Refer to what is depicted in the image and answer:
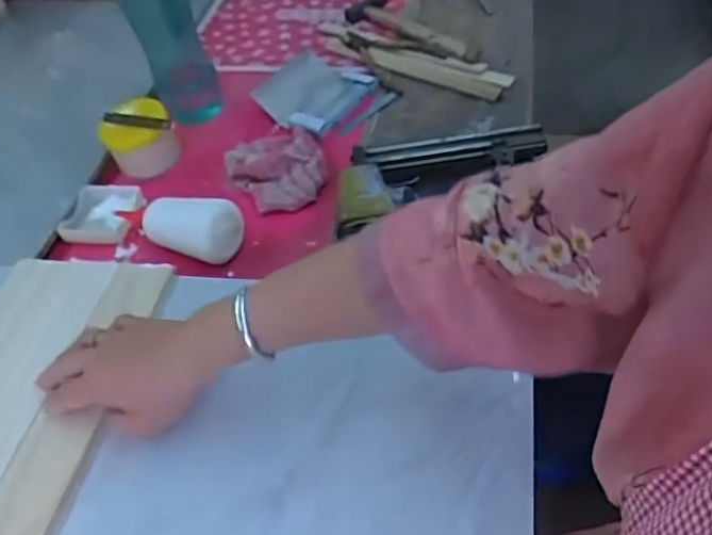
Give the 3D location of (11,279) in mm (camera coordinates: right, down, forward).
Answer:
(-348, 12, 655)

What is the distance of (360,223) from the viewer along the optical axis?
58.4 centimetres

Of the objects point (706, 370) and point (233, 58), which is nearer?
point (706, 370)

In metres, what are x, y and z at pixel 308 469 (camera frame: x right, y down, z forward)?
(-0.037, 0.156, 0.488)

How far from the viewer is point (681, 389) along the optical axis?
0.262 meters

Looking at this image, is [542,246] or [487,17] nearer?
[542,246]

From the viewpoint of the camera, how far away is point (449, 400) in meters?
0.506

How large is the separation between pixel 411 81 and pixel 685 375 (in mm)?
637

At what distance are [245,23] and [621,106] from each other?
164.3 cm

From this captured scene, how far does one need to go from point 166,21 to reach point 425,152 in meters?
0.370

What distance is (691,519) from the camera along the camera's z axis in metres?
0.226

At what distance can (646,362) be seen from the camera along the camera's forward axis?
0.901 ft

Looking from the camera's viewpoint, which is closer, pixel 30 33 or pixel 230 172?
pixel 230 172

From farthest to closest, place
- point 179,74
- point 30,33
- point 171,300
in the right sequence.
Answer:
point 30,33 → point 179,74 → point 171,300

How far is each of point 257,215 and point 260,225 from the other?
0.013 meters

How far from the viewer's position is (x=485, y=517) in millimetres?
444

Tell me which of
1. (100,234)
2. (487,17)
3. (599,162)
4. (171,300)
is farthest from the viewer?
(487,17)

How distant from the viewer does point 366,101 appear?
0.810m

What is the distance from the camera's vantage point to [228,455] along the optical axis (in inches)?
19.28

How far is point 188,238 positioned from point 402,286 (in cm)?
31.9

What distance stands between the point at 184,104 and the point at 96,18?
1.124 ft

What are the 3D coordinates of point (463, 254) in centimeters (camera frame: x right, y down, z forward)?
(6.3, -0.8, 36.6)

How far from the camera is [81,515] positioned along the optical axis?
1.537ft
